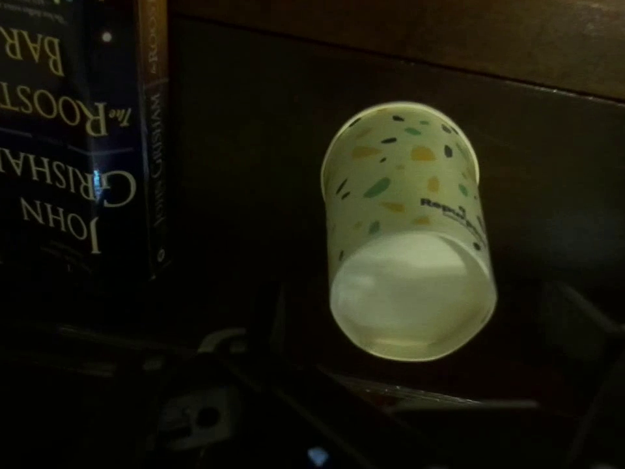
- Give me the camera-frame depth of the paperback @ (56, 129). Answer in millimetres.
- Close to 245 mm.
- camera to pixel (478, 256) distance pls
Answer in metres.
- Close to 0.180 m.
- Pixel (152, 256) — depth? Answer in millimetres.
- It's roughly 303 mm from the lens.
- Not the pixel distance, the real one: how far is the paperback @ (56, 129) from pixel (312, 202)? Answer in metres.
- Approximately 0.141 m.
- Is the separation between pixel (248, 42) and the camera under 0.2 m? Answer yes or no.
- No.
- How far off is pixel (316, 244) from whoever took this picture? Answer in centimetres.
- It's roughly 30.5 cm from the lens.
